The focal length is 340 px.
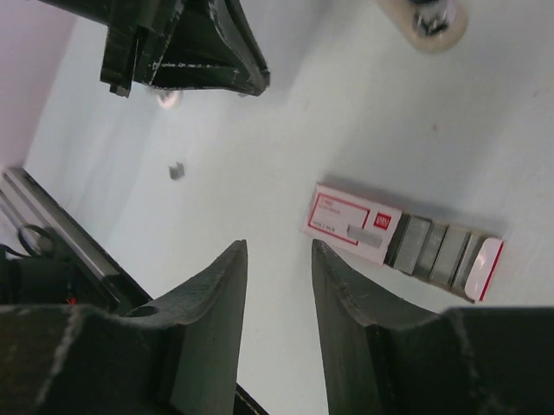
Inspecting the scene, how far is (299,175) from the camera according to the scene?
0.273m

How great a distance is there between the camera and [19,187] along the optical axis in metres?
0.542

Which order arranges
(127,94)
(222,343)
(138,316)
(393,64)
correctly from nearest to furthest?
(138,316) < (222,343) < (127,94) < (393,64)

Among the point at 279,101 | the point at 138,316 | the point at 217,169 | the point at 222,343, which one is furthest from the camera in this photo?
the point at 217,169

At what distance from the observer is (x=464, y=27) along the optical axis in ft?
0.723

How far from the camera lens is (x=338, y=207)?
9.46 inches

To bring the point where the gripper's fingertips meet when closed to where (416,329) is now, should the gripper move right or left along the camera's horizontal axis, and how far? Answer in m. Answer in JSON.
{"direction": "right", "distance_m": 0.018}

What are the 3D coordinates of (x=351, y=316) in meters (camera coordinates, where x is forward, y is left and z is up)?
(0.069, -0.014, -0.022)

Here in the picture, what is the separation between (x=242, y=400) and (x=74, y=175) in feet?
1.234

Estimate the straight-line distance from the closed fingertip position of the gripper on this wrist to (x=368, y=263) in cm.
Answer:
10.6

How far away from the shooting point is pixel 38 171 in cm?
52.4

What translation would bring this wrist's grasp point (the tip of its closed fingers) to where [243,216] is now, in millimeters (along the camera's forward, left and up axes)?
(147, 31, 11)

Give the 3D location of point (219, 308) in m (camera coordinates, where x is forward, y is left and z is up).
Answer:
(0.086, 0.016, -0.025)

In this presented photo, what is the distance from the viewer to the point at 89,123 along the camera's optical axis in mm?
461

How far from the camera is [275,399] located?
0.842 ft

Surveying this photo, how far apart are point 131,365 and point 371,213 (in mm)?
200

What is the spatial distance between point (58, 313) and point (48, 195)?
1.863 feet

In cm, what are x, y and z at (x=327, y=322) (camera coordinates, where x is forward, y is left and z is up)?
(10.2, -1.4, -3.4)

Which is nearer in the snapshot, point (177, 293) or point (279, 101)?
point (177, 293)

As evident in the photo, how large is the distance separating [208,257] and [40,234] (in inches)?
11.92

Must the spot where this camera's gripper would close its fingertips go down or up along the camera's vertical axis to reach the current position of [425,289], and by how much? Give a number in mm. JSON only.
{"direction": "down", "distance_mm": 33}

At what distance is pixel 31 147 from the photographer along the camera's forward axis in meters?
0.549

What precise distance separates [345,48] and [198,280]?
23.7 cm

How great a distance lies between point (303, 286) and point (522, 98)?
7.34 inches

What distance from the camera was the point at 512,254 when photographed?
0.626 ft

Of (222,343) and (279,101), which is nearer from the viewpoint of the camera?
(222,343)

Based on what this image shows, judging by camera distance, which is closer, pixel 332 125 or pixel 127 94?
pixel 127 94
